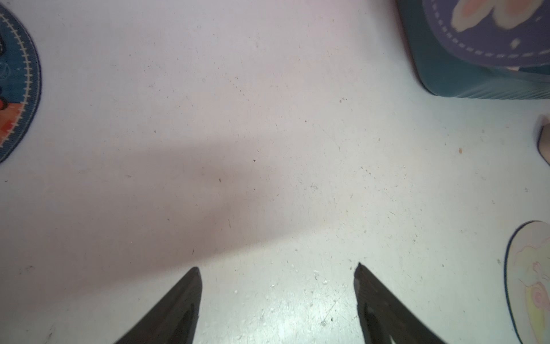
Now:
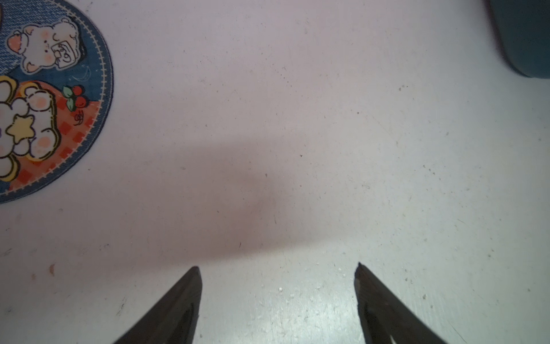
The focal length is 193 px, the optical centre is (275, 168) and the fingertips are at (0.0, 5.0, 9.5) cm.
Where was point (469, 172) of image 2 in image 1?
[397, 171]
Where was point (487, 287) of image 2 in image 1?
[413, 267]
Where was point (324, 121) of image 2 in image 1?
[275, 128]
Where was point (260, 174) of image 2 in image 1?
[214, 179]
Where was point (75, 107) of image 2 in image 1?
out of view
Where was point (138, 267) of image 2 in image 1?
[72, 288]
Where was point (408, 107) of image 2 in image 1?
[348, 116]
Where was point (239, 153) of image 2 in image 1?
[191, 159]
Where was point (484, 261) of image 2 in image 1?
[410, 245]
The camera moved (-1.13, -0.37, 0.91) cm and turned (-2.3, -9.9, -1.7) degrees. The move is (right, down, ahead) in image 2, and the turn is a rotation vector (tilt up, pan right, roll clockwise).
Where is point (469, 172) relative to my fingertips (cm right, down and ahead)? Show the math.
Same point in image 1: (397, 171)
Lens distortion: small
Corrected for the turn = (397, 171) rotated by (2.3, 9.9, 1.7) degrees = (450, 168)
Parallax in x = 450 - 469 = -19 px
Pixels from centre = 450 - 275 = 175 px
Depth = (focal length * move right - pixels from centre * move ahead) / parallax = (193 * (-1.13) - 175 * 0.91) / (-19) = (-218.09 - 159.25) / (-19) = -377.34 / (-19) = 19.9 cm
Right of the camera = (x - centre x) * depth / focal length = (469 - 275) * 19.9 / 193 = 20.0 cm
Down from the camera = (y - centre y) * depth / focal length = (172 - 168) * 19.9 / 193 = 0.4 cm
Offset = (right, down, depth) - fingertips = (20.0, 0.4, 19.9) - (0.0, 5.0, 9.5) = (20.0, -4.6, 10.4) cm
Is that point where the fingertips would close? no
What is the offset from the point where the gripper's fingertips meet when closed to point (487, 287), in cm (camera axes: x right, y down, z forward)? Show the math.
Same point in image 1: (413, 267)
Lens distortion: small
Corrected for the turn = (413, 267) rotated by (2.3, 9.9, 1.7) degrees = (464, 277)
Parallax in x = 464 - 487 = -23 px
Pixels from centre = 464 - 275 = 189 px
Depth = (focal length * move right - pixels from centre * move ahead) / parallax = (193 * (-1.13) - 189 * 0.91) / (-23) = (-218.09 - 171.99) / (-23) = -390.08 / (-23) = 17.0 cm
Right of the camera ≈ 18.8 cm
Down from the camera ≈ 9.8 cm
Offset = (right, down, depth) - fingertips = (18.8, 9.8, 17.0) - (0.0, 5.0, 9.5) = (18.8, 4.8, 7.5) cm
Is that point where the fingertips would close? no
